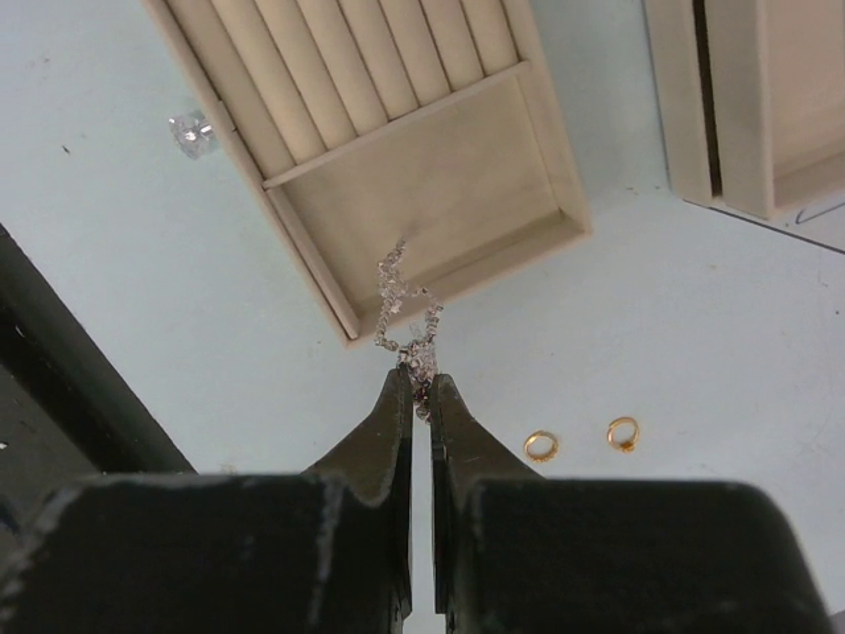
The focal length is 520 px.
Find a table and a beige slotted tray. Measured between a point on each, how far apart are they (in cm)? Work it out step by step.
Table: at (713, 344), depth ≈ 32.3 cm
Beige slotted tray: at (449, 186), depth ≈ 25.0 cm
Difference in the image plane ≈ 18.7 cm
Depth difference = 32.3 - 25.0 = 7.3 cm
Total distance = √(difference in the image plane² + depth difference²) = √(18.7² + 7.3²) = 20.1 cm
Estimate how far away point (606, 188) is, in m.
0.269
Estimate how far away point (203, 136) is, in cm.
21.5
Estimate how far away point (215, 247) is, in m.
0.248
